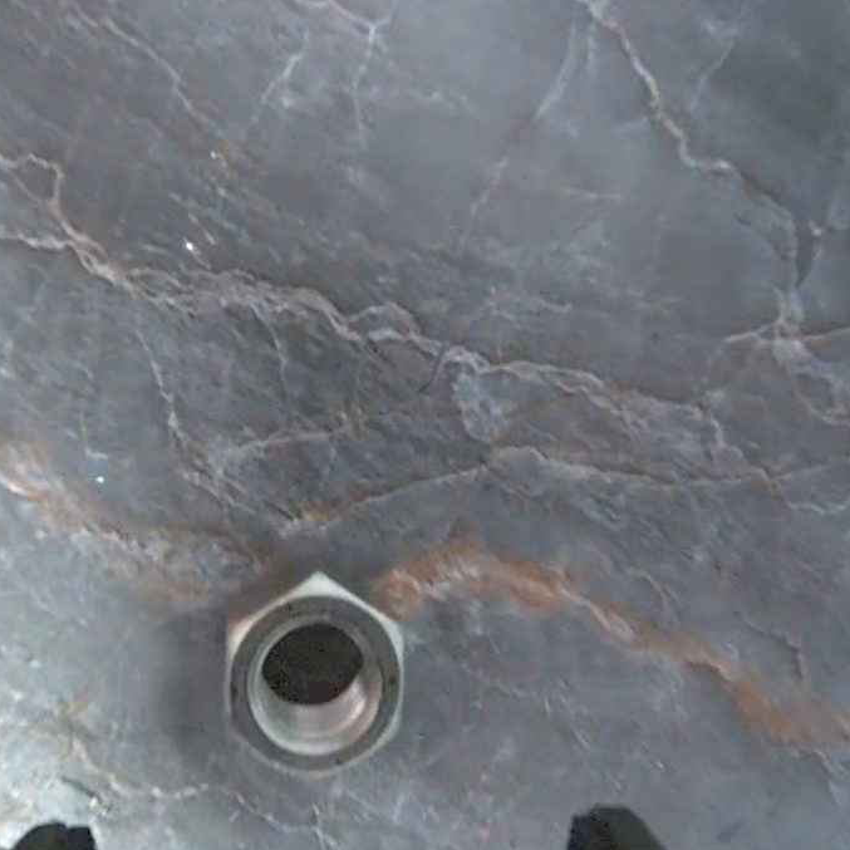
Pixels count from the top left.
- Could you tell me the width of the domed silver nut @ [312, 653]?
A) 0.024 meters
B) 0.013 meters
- A
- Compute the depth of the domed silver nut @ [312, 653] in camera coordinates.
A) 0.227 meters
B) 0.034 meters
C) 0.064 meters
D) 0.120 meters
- D
